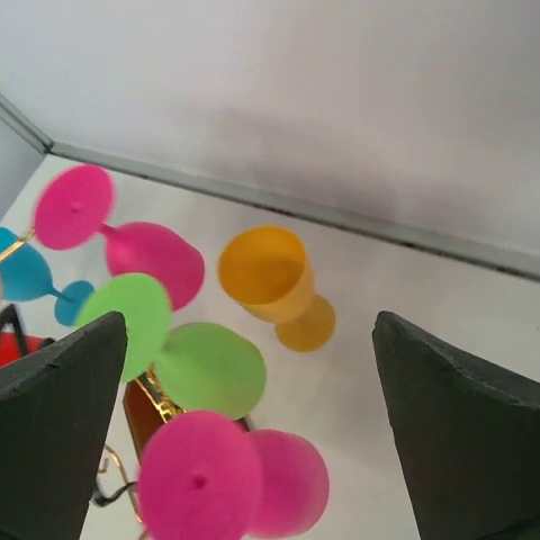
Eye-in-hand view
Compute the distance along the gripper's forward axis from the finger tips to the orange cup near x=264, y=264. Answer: 8.1 inches
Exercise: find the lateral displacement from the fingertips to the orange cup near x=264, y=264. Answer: 0.5 inches right
